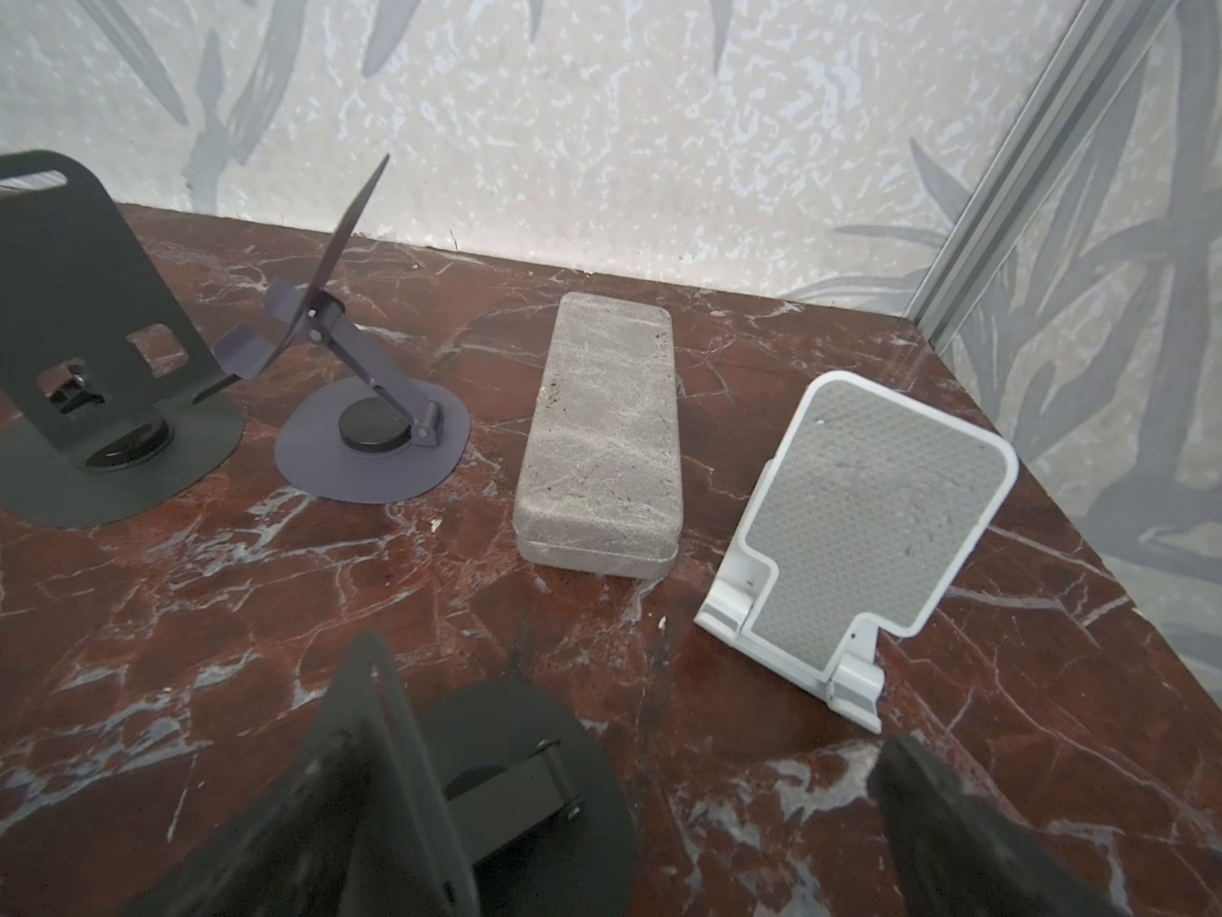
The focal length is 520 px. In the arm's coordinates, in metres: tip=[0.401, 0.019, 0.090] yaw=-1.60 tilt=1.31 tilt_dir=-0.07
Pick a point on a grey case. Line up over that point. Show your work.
Grey case: pixel (606, 445)
Going straight down, the gripper lands at: (575, 872)
Error right in the picture ~ 0.001 m
Error up in the picture ~ 0.130 m
Picture right, in the arm's axes = (cos(yaw), sin(yaw)) = (cos(-1.60), sin(-1.60)) = (-0.029, -1.000)
Picture up, in the arm's axes = (-sin(yaw), cos(yaw)) = (1.000, -0.029)
Move = error right * picture right + error up * picture up = 0.001 * (-0.029, -1.000) + 0.130 * (1.000, -0.029) = (0.130, -0.005) m
New position = tip + move = (0.401, 0.019) + (0.130, -0.005) = (0.531, 0.014) m
Length of the move = sqrt(0.130**2 + (-0.005)**2) = 0.130 m
Lined up before moving (within 0.02 m)? 0.130 >= 0.02, so no
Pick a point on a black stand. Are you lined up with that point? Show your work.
Black stand: pixel (502, 724)
Going straight down, the gripper lands at: (575, 872)
Error right in the picture ~ -0.027 m
Error up in the picture ~ 0.036 m
Picture right, in the arm's axes = (cos(yaw), sin(yaw)) = (cos(-1.60), sin(-1.60)) = (-0.029, -1.000)
Picture up, in the arm's axes = (-sin(yaw), cos(yaw)) = (1.000, -0.029)
Move = error right * picture right + error up * picture up = -0.027 * (-0.029, -1.000) + 0.036 * (1.000, -0.029) = (0.037, 0.026) m
New position = tip + move = (0.401, 0.019) + (0.037, 0.026) = (0.438, 0.045) m
Length of the move = sqrt(0.037**2 + 0.026**2) = 0.045 m
Lined up (within 0.02 m)? 0.045 >= 0.02, so no
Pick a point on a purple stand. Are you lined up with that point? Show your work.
Purple stand: pixel (373, 452)
Going straight down, the gripper lands at: (575, 872)
Error right in the picture ~ -0.103 m
Error up in the picture ~ 0.142 m
Picture right, in the arm's axes = (cos(yaw), sin(yaw)) = (cos(-1.60), sin(-1.60)) = (-0.029, -1.000)
Picture up, in the arm's axes = (-sin(yaw), cos(yaw)) = (1.000, -0.029)
Move = error right * picture right + error up * picture up = -0.103 * (-0.029, -1.000) + 0.142 * (1.000, -0.029) = (0.145, 0.099) m
New position = tip + move = (0.401, 0.019) + (0.145, 0.099) = (0.546, 0.118) m
Length of the move = sqrt(0.145**2 + 0.099**2) = 0.176 m
Lined up (within 0.02 m)? 0.176 >= 0.02, so no
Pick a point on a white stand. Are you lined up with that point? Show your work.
White stand: pixel (873, 525)
Going straight down, the gripper lands at: (575, 872)
Error right in the picture ~ 0.089 m
Error up in the picture ~ 0.079 m
Picture right, in the arm's axes = (cos(yaw), sin(yaw)) = (cos(-1.60), sin(-1.60)) = (-0.029, -1.000)
Picture up, in the arm's axes = (-sin(yaw), cos(yaw)) = (1.000, -0.029)
Move = error right * picture right + error up * picture up = 0.089 * (-0.029, -1.000) + 0.079 * (1.000, -0.029) = (0.076, -0.091) m
New position = tip + move = (0.401, 0.019) + (0.076, -0.091) = (0.477, -0.072) m
Length of the move = sqrt(0.076**2 + (-0.091)**2) = 0.119 m
Lined up (within 0.02 m)? 0.119 >= 0.02, so no
